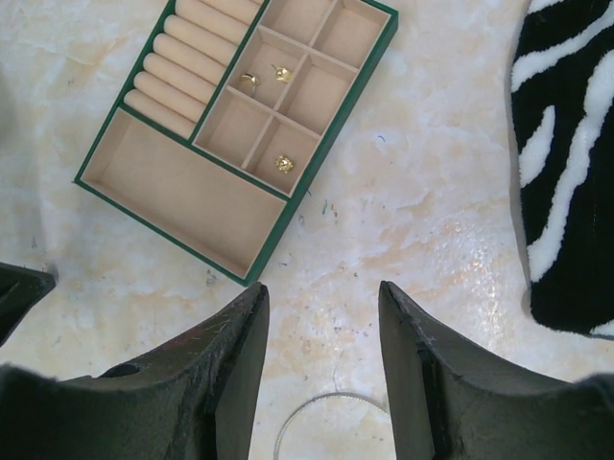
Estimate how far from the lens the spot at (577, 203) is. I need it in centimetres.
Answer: 24.4
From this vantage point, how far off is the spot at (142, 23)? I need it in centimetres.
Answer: 33.7
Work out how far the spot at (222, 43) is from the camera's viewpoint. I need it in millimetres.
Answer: 302
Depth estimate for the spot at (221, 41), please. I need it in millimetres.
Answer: 303
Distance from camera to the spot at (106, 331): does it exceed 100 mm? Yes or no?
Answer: Yes.
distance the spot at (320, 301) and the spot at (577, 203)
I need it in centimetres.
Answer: 18.0
